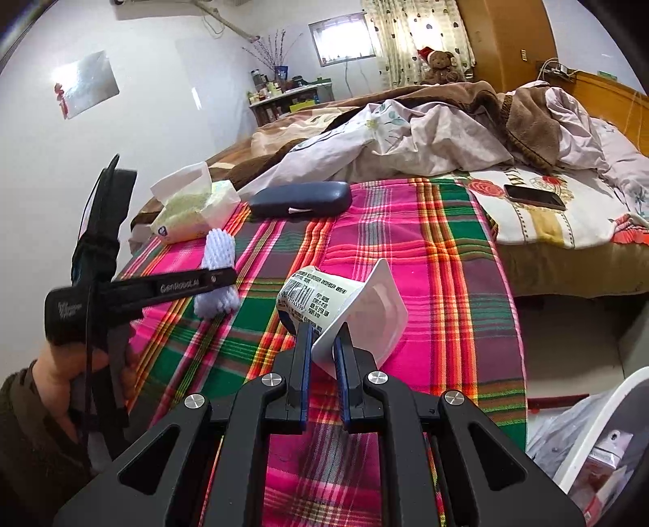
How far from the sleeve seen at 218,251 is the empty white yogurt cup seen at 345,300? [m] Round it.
They're about 0.17 m apart.
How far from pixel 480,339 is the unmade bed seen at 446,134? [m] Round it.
They're about 0.58 m apart.
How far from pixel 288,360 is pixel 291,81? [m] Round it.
They're about 2.63 m apart.
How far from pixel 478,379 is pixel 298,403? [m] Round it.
They're about 0.12 m apart.
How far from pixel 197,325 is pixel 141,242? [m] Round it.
They're about 0.64 m apart.
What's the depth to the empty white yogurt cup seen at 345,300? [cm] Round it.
Estimated at 12 cm.
